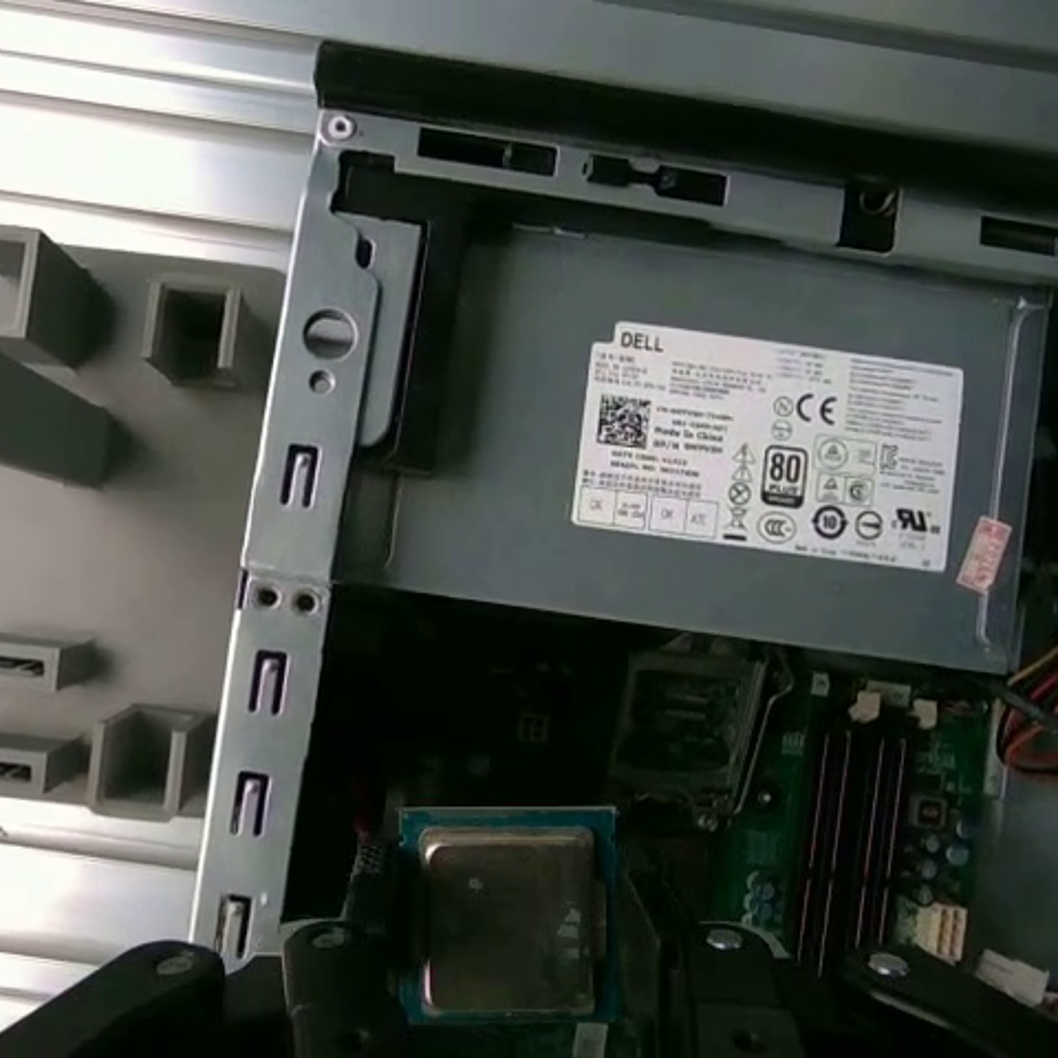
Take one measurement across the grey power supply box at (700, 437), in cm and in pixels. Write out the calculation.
Physical span ≈ 7.9 cm
Edge pixels: (674, 626), (727, 244)
Span in pixels = √((727 − 674)² + (626 − 244)²) = 386 px
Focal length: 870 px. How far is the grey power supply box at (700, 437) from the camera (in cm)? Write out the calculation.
Depth = focal length × physical span / span in pixels = 870 × 7.9 / 386 = 17.8 cm
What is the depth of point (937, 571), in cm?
17.6
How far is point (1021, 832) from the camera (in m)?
0.333
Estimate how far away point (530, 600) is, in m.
0.174
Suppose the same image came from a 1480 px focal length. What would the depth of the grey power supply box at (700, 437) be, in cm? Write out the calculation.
Depth = focal length × physical span / span in pixels = 1480 × 7.9 / 386 = 30.3 cm
